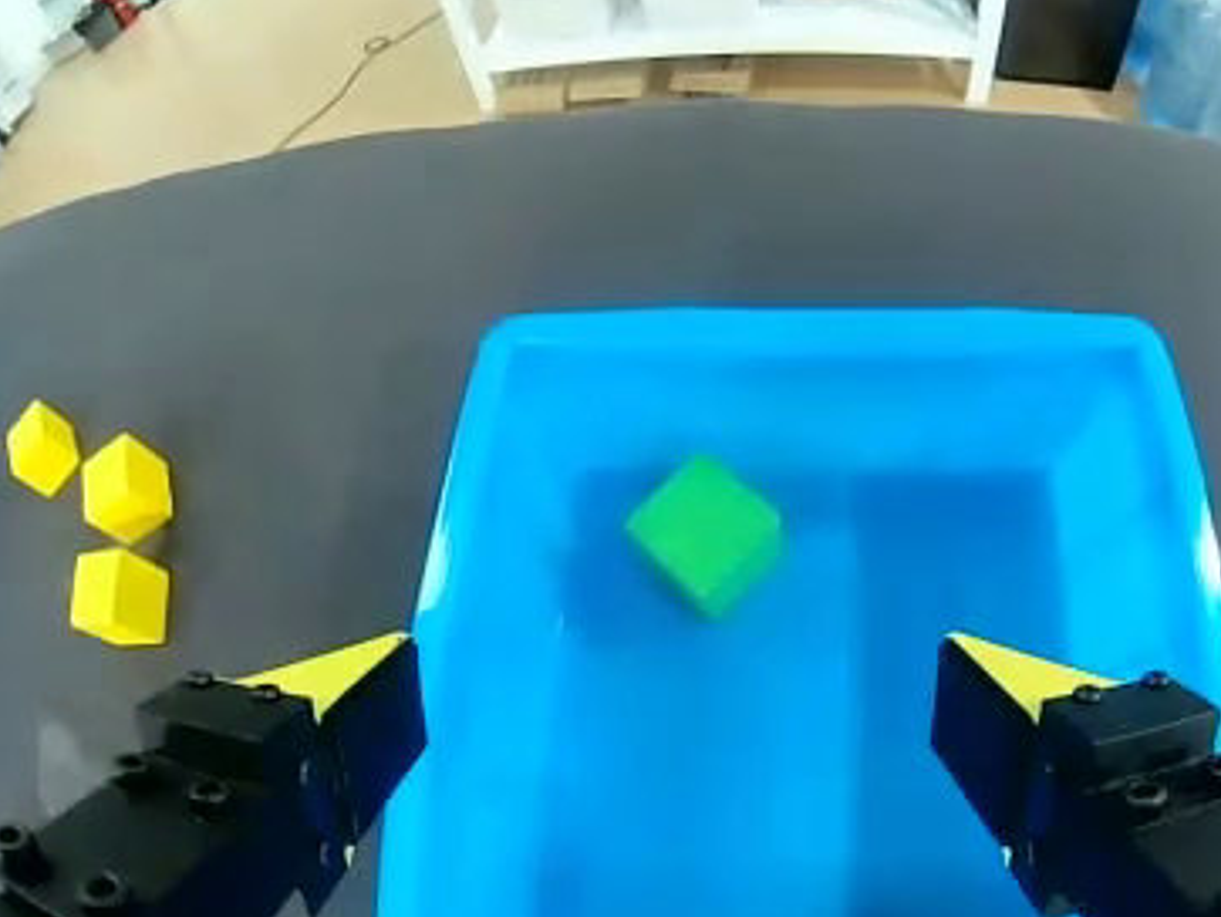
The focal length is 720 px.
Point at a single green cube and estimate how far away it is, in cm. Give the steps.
Pixel: (706, 534)
Edge pixels: (663, 579), (754, 488)
Apparent span = sqrt((754 - 663)^2 + (579 - 488)^2) = 129 px
True span: about 3.3 cm
Distance from the camera = focal length * true span / apparent span = 720 * 3.3 / 129 = 18.4 cm
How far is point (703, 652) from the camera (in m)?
0.190
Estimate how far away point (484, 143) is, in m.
0.320
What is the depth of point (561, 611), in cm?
19.8
